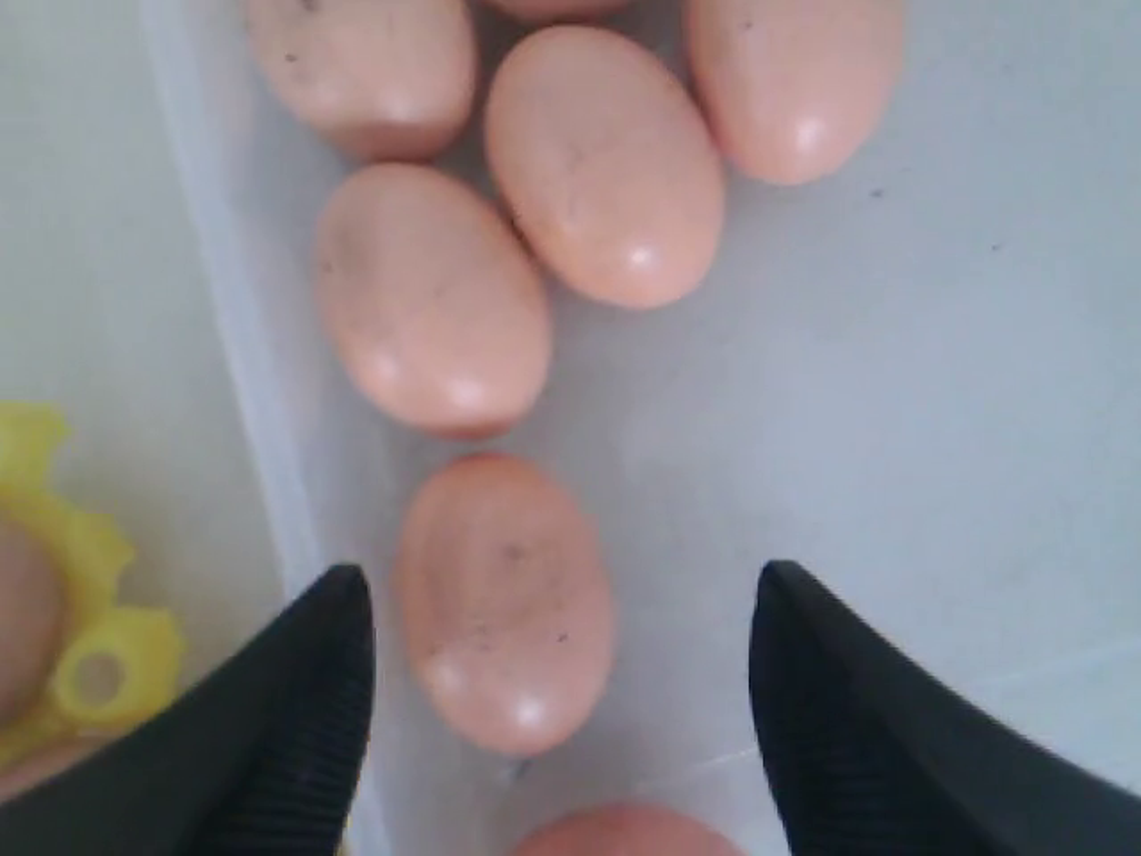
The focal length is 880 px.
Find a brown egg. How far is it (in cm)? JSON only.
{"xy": [501, 575], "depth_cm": 16.0}
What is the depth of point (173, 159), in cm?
20.4
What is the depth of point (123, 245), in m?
0.203
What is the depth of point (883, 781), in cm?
7.7
